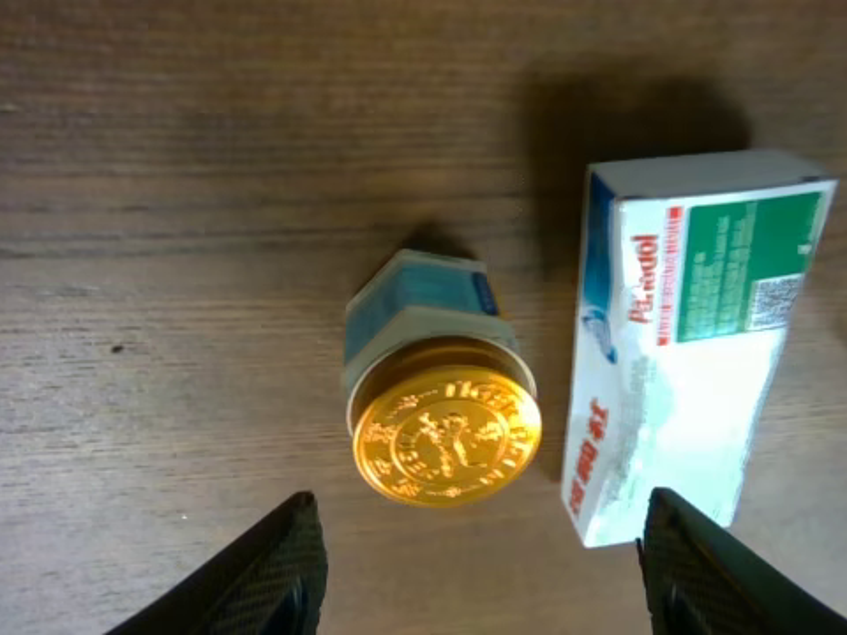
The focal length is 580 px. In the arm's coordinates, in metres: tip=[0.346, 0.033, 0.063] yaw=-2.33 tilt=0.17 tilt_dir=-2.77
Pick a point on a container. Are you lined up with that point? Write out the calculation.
Container: at (438, 380)
Where the gripper would land: (467, 429)
Offset right in the picture ≈ -0.005 m
Offset up in the picture ≈ 0.011 m
Picture right, in the arm's axes = (cos(yaw), sin(yaw)) = (cos(-2.33), sin(-2.33)) = (-0.688, -0.725)
Picture up, in the arm's axes = (-sin(yaw), cos(yaw)) = (0.725, -0.688)
Move = offset right · picture right + offset up · picture up = -0.005 · (-0.688, -0.725) + 0.011 · (0.725, -0.688) = (0.011, -0.004) m
New position = tip + move = (0.346, 0.033) + (0.011, -0.004) = (0.357, 0.029) m
Distance to move = √(0.011² + (-0.004)²) = 0.012 m
Lined up (within 0.02 m)? 0.012 < 0.02, so yes
